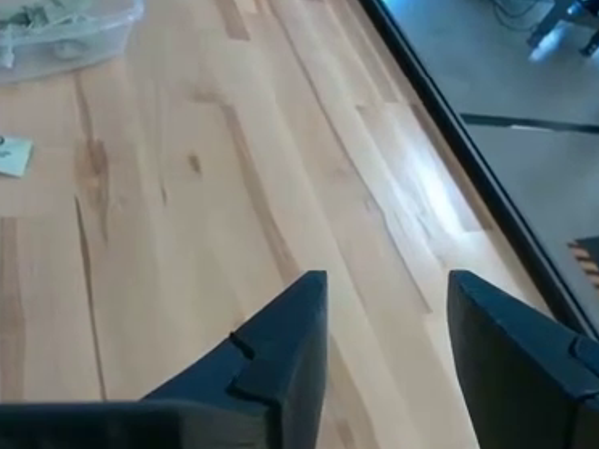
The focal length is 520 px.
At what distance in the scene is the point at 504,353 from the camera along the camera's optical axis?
0.247 ft

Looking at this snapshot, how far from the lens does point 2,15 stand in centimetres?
41.9

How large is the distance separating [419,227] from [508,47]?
3.087 metres

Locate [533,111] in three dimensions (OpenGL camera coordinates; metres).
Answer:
(1.240, 0.596, -2.643)

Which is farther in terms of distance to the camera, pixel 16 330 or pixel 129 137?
pixel 129 137

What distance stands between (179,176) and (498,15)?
357.5 centimetres

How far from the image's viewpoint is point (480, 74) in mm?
2716

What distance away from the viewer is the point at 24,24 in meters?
0.404

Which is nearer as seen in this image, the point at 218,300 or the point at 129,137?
the point at 218,300

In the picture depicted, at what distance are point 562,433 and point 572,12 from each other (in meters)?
4.015

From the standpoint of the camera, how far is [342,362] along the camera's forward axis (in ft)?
1.117

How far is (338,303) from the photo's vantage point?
369mm

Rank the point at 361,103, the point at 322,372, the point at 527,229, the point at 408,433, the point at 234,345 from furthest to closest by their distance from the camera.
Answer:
the point at 361,103, the point at 527,229, the point at 408,433, the point at 322,372, the point at 234,345

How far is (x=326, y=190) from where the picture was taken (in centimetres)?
43.5

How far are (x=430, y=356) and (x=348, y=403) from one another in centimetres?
7.8

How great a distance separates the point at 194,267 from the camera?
346mm

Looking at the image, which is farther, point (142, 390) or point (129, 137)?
point (129, 137)

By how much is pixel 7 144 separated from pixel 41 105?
4.8 cm

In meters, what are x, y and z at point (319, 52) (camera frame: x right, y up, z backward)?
(0.023, 0.186, -0.561)

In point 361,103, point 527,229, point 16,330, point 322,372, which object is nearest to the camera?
point 322,372

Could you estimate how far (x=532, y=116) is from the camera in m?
2.619

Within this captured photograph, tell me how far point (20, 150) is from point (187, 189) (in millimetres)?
106

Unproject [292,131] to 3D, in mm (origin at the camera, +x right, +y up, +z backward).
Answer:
(-5, 83, -466)
